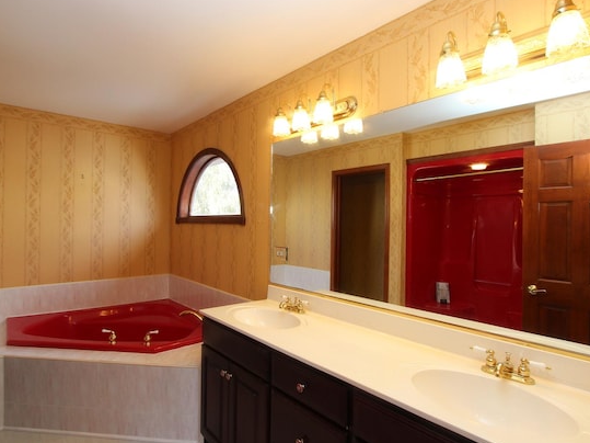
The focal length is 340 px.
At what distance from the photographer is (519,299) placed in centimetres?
129

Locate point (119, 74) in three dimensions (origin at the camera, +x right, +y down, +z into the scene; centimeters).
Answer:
(-117, -98, 219)

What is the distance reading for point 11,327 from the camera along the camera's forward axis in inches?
99.3

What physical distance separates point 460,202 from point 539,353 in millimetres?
604

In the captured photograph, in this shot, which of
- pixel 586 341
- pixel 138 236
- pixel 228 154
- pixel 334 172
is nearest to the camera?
pixel 586 341

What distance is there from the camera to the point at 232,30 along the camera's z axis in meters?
1.70

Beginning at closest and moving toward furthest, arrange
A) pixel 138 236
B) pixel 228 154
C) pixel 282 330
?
pixel 282 330, pixel 228 154, pixel 138 236

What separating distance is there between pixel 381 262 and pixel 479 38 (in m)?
1.03

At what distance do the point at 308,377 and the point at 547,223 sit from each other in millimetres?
1013

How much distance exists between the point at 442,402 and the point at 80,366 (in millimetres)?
2102

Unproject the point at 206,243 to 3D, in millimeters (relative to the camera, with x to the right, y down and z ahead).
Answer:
(-815, 205, 3064)

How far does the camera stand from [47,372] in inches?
82.5

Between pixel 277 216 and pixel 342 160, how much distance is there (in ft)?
2.07

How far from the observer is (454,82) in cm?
136

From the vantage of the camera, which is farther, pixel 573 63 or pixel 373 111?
pixel 373 111

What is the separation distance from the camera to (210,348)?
6.32ft

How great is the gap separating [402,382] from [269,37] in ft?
5.59

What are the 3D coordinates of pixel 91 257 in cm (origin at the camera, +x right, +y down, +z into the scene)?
(-197, 34, 318)

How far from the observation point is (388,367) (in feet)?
4.08

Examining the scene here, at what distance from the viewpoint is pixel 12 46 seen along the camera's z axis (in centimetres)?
182

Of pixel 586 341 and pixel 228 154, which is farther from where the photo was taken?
pixel 228 154

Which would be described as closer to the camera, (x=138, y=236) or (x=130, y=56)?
(x=130, y=56)

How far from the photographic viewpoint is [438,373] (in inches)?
48.5
